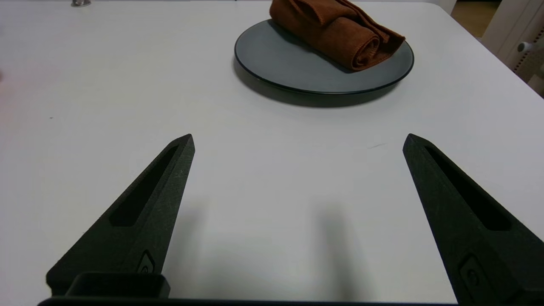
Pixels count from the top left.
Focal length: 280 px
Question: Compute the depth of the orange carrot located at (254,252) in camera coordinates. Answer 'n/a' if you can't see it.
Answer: n/a

Question: Point to the towel, then give the depth in cm. Answer 'n/a' if you can't see it.
Answer: (335,32), 34.9 centimetres

Question: What's the range from the camera to the plate located at (276,63)? Answer 'n/a' if you can't see it.
Answer: 36.7 centimetres.

Question: How far is the point at (144,239) from the point at (332,239)?
Answer: 14.5 centimetres.

Question: What's the range from the camera to the point at (273,260)?
Answer: 18.4 centimetres.

